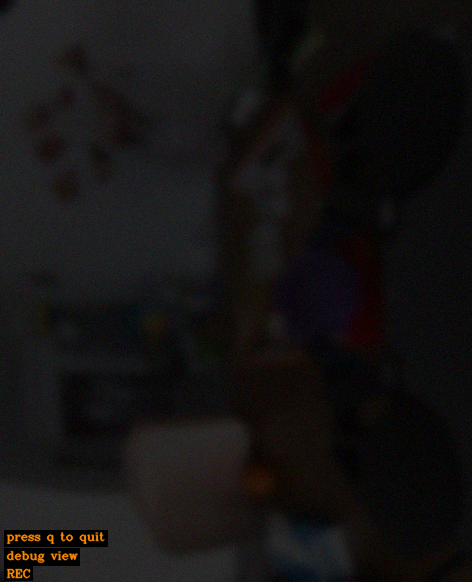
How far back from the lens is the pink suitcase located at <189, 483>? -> 39.6 cm
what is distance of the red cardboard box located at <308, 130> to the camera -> 27.9 cm
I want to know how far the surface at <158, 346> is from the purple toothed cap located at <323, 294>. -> 300.0 cm
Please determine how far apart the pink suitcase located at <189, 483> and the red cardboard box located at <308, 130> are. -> 58.0 cm
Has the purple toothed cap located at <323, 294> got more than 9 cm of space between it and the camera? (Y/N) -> Y
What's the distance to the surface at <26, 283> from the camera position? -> 190.8 cm
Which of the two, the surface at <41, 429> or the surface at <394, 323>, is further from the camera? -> the surface at <41, 429>
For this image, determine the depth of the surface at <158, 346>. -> 291.5 cm
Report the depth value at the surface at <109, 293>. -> 245.3 cm
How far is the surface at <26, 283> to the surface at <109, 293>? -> 87.5 cm
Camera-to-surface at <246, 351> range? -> 41.5 cm
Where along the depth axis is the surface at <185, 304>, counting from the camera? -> 214.6 cm
